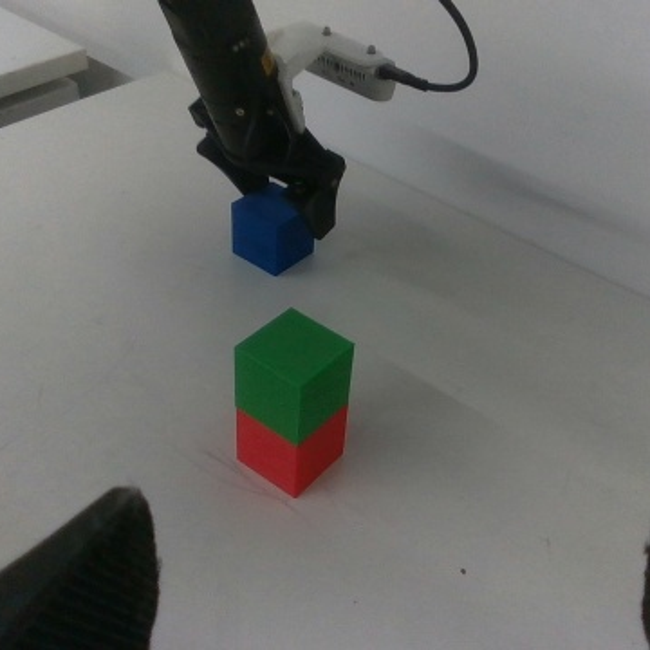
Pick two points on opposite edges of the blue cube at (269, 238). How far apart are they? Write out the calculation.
Physical size ~ 7.1 cm
Edge pixels: (244, 195), (288, 268)
Size in pixels = sqrt((288 - 244)**2 + (268 - 195)**2) = 85 px
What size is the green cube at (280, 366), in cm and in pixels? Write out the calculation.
Physical size ~ 7.3 cm
Edge pixels: (243, 342), (341, 405)
Size in pixels = sqrt((341 - 243)**2 + (405 - 342)**2) = 117 px
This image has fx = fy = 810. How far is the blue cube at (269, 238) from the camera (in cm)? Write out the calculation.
Depth = focal length * physical size / size in pixels = 810 * 7.1 / 85 = 67.7 cm
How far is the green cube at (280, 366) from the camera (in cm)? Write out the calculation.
Depth = focal length * physical size / size in pixels = 810 * 7.3 / 117 = 50.5 cm
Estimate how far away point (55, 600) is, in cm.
8.3
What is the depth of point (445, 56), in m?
0.745
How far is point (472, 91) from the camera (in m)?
0.744
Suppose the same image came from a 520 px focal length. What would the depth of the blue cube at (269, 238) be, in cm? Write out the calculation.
Depth = focal length * physical size / size in pixels = 520 * 7.1 / 85 = 43.4 cm
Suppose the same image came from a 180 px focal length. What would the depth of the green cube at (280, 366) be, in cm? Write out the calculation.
Depth = focal length * physical size / size in pixels = 180 * 7.3 / 117 = 11.2 cm
